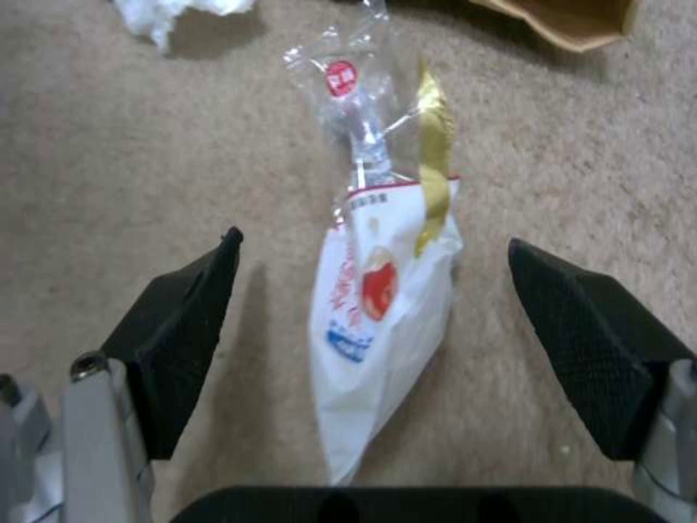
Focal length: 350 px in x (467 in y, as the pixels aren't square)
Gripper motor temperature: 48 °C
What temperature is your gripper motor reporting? My gripper motor is reporting 48 °C.
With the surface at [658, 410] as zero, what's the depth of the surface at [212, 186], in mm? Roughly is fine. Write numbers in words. Seventy-six millimetres
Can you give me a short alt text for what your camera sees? A crumpled white food wrapper with clear plastic and a gold strip lies on a speckled beige surface between two black gripper fingers.
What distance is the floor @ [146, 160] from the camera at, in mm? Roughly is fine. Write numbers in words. One hundred fifty-five millimetres
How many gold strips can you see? Just one.
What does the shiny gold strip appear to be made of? It looks like thin metallic foil or plastic film.
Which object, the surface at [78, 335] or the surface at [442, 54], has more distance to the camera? The surface at [442, 54]
